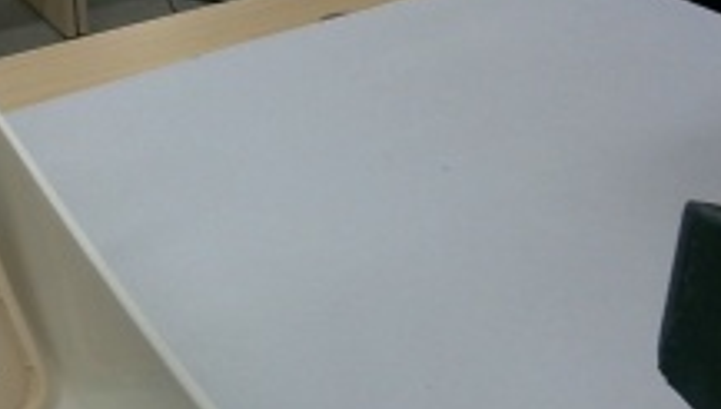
(1) Where along the depth axis is the bin wall near <107, 327>, counting from the camera? Use millimetres.
Solution: about 181 mm
(2) What is the distance between the camera and the surface at <666, 141>? Use millimetres.
Solution: about 452 mm
(3) The surface at <240, 164> or the surface at <500, 327>: which one is farther away from the camera?
Solution: the surface at <240, 164>
(4) What is the depth value of the surface at <370, 31>? Use millimetres.
Solution: about 512 mm
(5) Checking: how far is the surface at <586, 217> from my camera right now? Use millimetres.
Solution: about 380 mm
(6) The bin wall near <107, 327> and the surface at <500, 327>: distance? Use millimetres.
Solution: about 179 mm
